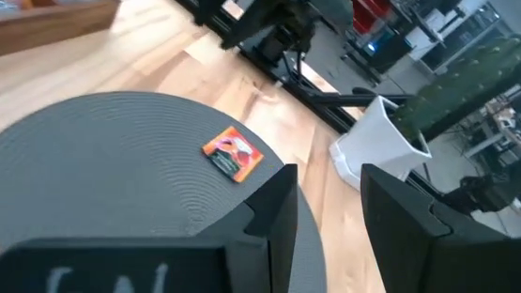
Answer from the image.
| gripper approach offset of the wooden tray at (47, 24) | 241 millimeters |
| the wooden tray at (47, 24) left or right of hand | left |
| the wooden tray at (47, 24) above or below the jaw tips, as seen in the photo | above |
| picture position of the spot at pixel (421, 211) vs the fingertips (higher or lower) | lower |
